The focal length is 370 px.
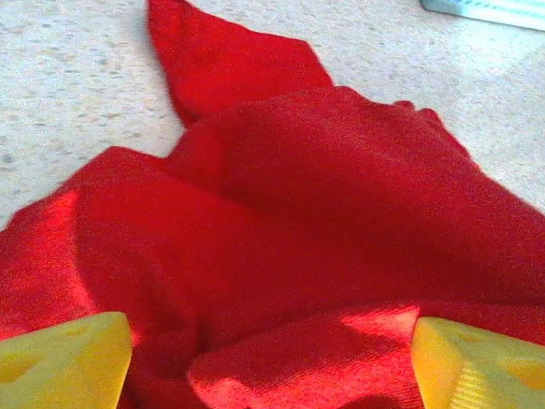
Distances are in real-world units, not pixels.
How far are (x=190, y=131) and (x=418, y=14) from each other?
0.317 meters

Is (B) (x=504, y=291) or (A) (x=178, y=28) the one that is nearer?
(B) (x=504, y=291)

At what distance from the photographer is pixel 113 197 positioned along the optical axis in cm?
16.6

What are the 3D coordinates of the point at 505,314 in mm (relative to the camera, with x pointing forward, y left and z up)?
(83, -53, -25)

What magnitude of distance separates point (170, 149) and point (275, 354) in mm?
172

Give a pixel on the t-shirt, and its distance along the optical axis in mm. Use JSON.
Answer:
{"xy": [322, 211], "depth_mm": 141}

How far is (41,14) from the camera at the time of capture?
225 millimetres

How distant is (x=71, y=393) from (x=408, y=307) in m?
0.077

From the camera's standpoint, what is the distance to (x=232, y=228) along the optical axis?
0.176m

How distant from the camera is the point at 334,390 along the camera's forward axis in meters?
0.093

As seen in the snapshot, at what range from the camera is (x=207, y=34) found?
0.242 meters

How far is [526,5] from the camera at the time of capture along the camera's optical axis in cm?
41.5

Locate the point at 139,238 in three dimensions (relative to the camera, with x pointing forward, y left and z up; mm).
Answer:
(163, 60, -15)

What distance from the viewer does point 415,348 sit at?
92mm

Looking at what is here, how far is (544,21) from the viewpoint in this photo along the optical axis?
1.523ft

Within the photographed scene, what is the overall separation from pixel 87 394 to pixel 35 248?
0.107 meters

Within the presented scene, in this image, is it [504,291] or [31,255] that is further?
[31,255]

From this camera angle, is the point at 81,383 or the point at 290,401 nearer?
the point at 81,383
